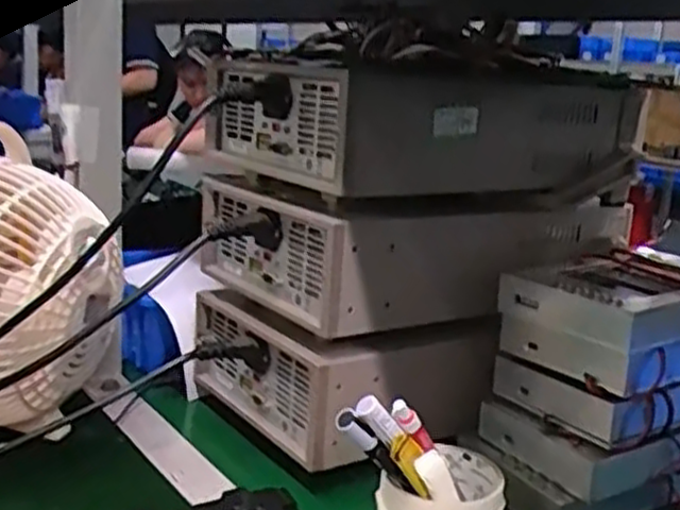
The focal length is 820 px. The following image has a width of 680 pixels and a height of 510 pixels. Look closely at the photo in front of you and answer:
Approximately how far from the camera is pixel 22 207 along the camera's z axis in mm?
621

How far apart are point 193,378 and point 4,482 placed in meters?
0.21

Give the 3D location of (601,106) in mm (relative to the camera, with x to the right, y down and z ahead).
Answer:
(231, -131, 714)

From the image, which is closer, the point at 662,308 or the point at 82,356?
the point at 662,308

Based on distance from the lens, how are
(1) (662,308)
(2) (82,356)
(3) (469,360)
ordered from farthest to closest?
(3) (469,360)
(2) (82,356)
(1) (662,308)

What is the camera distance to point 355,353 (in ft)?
2.06

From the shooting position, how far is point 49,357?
0.58 meters

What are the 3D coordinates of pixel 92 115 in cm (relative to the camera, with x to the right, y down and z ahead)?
(-21.9, -12.4, 73.9)

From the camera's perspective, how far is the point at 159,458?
2.034ft

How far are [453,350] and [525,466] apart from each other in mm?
126

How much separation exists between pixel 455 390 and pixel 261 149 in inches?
10.63

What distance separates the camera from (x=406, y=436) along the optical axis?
51.9cm

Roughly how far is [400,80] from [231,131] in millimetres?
187

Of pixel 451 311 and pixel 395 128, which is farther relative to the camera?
pixel 451 311

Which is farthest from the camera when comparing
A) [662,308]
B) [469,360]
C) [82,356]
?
[469,360]

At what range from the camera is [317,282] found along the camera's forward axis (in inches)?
24.45

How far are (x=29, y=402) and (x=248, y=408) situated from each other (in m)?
0.18

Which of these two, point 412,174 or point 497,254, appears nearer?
point 412,174

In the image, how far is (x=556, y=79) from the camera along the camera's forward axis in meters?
0.68

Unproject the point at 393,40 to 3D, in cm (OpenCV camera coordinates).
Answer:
(4.3, -17.3, 66.1)

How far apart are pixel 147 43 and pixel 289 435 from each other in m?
2.40

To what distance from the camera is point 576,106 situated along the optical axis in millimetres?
698

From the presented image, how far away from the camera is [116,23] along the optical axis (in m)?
0.74
